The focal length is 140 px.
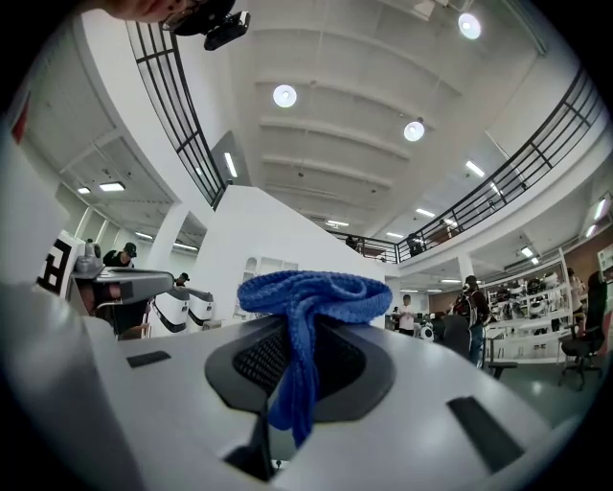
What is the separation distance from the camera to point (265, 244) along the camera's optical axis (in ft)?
8.826

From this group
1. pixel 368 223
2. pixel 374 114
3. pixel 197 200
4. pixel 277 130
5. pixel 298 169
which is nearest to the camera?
pixel 197 200

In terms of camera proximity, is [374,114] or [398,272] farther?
[398,272]

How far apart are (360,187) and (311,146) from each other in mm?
2509

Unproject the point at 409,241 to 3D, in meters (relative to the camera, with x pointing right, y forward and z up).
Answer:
(3.470, 4.327, 0.073)

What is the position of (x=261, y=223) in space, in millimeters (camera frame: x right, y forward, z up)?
(-937, 2892, 400)

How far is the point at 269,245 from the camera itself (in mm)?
2685

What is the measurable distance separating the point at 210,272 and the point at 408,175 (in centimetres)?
641.7

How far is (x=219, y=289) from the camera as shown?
221.0 centimetres

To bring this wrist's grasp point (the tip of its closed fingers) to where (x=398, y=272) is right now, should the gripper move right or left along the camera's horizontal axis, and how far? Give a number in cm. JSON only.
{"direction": "right", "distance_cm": 309.9}

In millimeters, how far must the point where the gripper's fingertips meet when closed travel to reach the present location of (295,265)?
2547

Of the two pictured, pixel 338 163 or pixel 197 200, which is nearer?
pixel 197 200

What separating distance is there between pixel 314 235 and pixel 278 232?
29.30 inches

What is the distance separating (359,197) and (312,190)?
2068 mm

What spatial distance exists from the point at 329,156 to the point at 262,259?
14.253ft

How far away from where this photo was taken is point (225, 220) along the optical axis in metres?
2.866

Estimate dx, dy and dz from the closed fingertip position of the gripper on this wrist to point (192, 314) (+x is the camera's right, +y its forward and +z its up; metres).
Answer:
(-1.616, 1.510, -0.952)

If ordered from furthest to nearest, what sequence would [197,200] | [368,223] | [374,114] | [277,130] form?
[368,223] > [277,130] > [374,114] > [197,200]

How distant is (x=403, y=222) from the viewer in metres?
5.897

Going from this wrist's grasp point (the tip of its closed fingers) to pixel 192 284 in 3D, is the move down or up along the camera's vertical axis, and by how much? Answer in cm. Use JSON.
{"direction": "down", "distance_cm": 70.0}

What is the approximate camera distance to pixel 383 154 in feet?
13.677

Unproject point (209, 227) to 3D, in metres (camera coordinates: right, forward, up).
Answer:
(-2.119, 2.770, 0.336)

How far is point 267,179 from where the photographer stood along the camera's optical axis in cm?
598.3

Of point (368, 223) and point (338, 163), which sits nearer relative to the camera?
point (338, 163)

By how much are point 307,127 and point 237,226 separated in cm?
377.9

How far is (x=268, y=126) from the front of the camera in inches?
156.34

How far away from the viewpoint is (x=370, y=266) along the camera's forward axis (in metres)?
2.934
